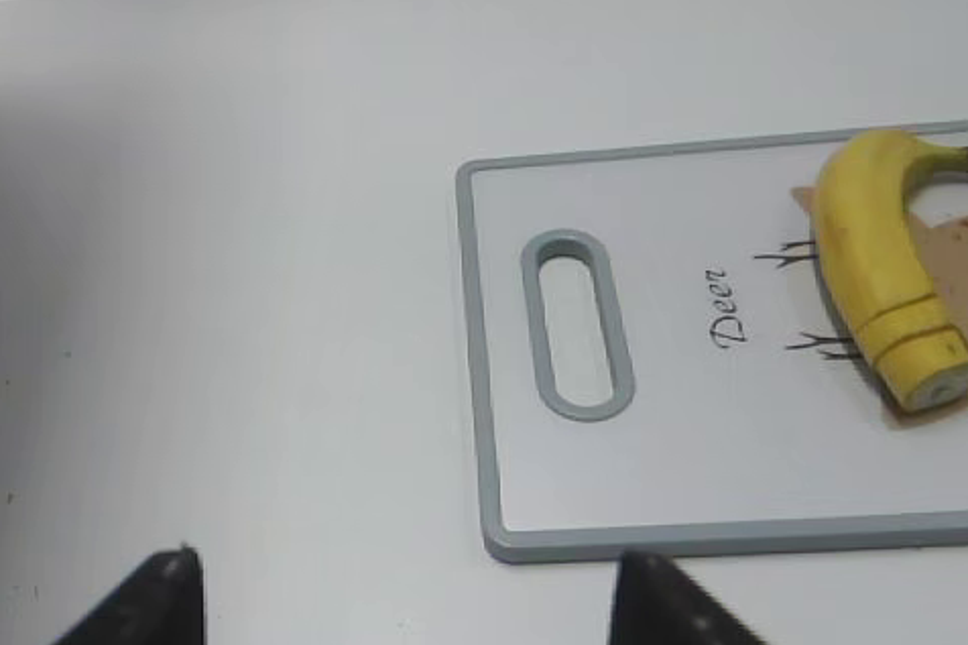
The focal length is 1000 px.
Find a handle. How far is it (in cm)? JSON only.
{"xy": [550, 247], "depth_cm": 47.5}
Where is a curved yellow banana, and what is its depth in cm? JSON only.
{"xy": [893, 310], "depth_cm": 39.4}
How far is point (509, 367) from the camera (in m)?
0.431
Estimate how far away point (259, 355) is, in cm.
45.6
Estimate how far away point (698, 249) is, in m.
0.466
